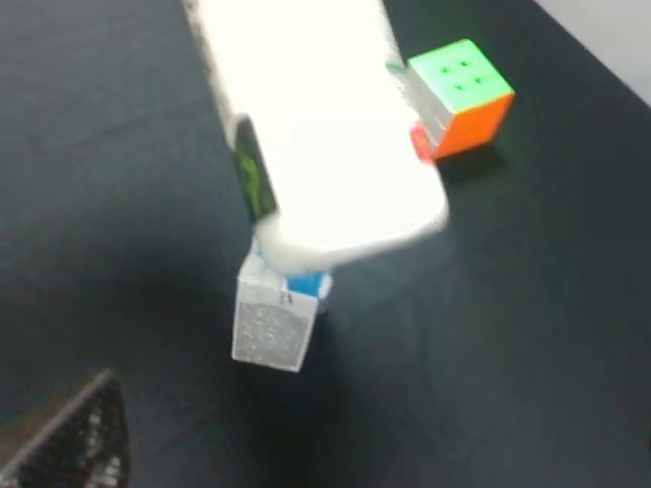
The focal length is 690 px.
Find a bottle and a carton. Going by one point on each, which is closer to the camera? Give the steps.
Bottle: at (309, 113), depth ≈ 18.0 cm
Carton: at (276, 324), depth ≈ 35.7 cm
Depths: 18.0 < 35.7
Closer: bottle
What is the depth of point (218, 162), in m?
0.478
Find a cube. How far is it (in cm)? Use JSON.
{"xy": [461, 99], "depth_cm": 47.8}
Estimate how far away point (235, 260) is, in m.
0.442
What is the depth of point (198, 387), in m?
0.398
